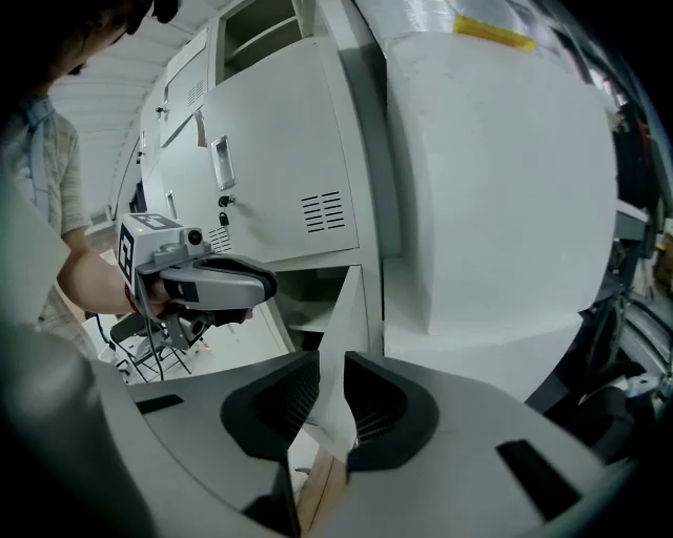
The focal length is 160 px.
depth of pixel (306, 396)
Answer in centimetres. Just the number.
8.5
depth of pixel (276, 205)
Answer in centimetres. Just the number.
26.6
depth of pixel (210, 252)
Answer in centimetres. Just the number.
17.5
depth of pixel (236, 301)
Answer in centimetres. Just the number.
12.2
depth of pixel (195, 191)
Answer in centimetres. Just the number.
31.2
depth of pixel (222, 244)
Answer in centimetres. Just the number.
36.4
